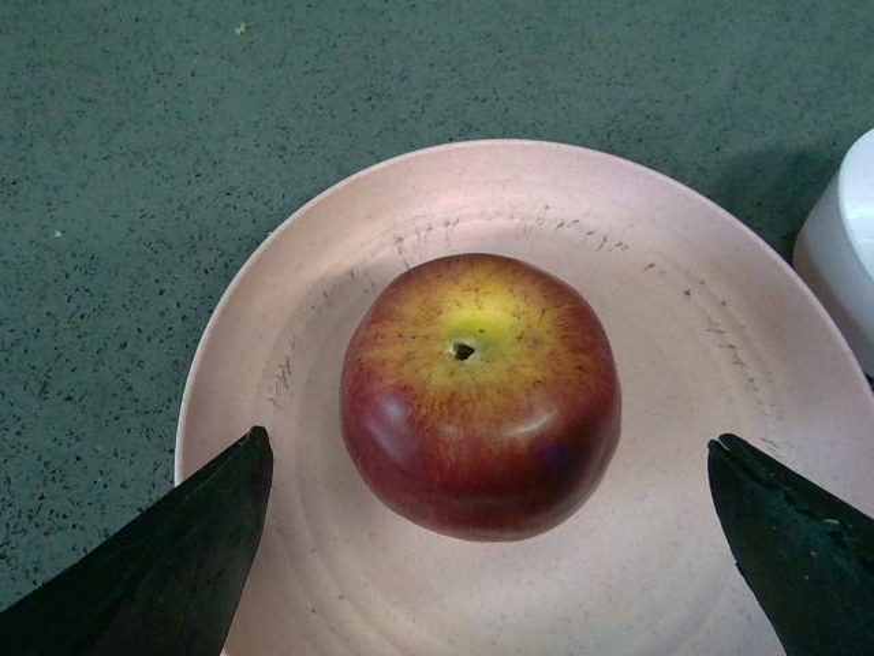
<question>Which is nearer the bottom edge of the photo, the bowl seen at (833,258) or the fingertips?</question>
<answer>The fingertips are nearer the bottom of the photo than the bowl seen at (833,258).</answer>
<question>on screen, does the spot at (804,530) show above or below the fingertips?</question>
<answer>The spot at (804,530) appears below the fingertips in the shot.</answer>
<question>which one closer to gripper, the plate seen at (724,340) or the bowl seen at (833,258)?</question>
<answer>The plate is nearer.</answer>
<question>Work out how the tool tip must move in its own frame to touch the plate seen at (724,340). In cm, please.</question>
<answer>Move 10.0 cm to the right, 3.5 cm down and 9.9 cm forward.</answer>
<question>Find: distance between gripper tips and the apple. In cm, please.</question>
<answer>2.0 cm from the fingertips.</answer>
